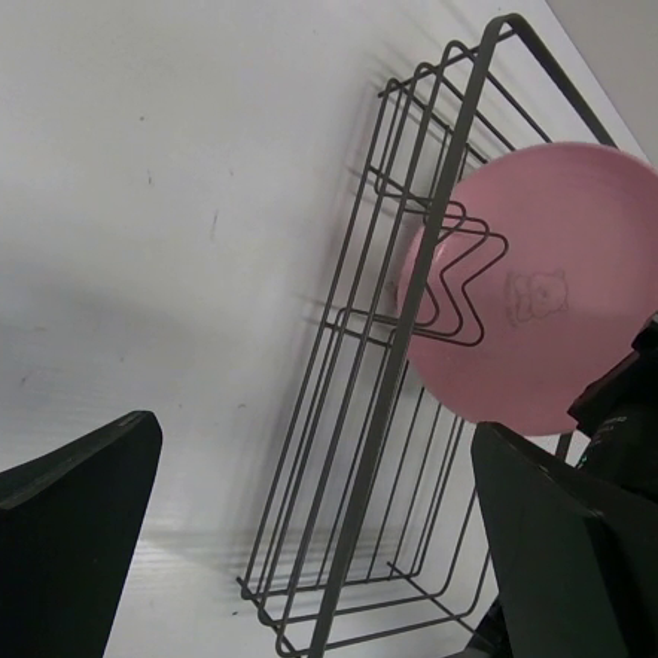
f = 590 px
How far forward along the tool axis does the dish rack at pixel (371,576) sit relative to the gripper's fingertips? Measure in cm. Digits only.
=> 9.9
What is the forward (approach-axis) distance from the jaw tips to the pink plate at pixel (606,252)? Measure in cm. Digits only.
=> 21.8
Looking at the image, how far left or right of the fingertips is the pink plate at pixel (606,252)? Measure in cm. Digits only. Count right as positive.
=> +18.2
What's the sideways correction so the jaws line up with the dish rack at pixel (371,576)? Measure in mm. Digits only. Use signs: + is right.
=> +36
